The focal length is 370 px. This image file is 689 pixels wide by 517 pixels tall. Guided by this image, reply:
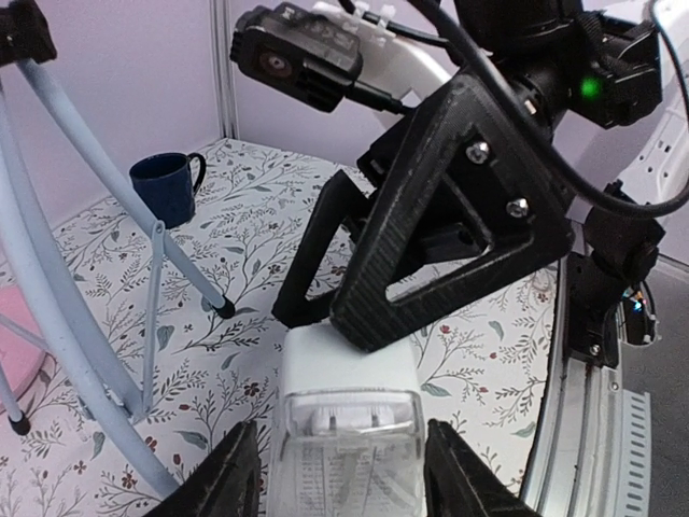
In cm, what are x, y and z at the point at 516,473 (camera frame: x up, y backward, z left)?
(-17.6, -23.5, -14.0)

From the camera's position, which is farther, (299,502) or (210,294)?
(210,294)

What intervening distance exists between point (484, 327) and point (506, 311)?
4.0cm

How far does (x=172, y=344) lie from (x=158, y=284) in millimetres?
122

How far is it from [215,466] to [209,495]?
1.0 centimetres

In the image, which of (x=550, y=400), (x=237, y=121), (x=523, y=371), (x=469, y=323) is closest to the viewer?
(x=550, y=400)

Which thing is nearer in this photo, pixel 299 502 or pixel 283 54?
pixel 299 502

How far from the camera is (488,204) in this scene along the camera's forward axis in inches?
4.19

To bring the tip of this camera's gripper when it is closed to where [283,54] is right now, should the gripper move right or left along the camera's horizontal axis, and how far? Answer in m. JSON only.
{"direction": "left", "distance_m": 0.023}

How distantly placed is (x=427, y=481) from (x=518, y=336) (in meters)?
0.314

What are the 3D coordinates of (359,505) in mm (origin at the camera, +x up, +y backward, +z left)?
(-79, -97, -6)

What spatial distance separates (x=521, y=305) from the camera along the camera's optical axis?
0.389 m

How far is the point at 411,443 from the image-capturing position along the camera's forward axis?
0.090m

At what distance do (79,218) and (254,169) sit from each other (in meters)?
0.327

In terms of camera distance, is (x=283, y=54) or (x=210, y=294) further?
(x=210, y=294)

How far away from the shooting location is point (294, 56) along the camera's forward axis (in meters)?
0.131

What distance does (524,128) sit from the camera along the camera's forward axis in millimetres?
96

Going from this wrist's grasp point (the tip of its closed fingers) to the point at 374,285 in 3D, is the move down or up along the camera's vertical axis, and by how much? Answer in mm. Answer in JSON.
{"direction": "up", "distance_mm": 44}

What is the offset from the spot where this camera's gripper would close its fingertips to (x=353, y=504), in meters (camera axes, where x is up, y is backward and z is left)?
(-0.027, -0.003, -0.004)

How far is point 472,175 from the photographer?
0.103 m

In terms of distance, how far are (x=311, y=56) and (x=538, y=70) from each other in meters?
0.119

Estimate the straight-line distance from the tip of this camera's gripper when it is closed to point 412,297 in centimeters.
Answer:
4.4

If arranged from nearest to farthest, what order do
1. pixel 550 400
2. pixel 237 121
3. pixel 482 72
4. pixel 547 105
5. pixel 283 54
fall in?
pixel 482 72, pixel 283 54, pixel 547 105, pixel 550 400, pixel 237 121

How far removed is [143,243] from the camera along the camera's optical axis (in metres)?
0.457

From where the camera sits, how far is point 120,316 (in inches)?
13.89

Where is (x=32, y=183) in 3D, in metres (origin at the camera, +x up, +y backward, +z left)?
(0.114, -0.447, 0.505)

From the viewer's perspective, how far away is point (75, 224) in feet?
1.615
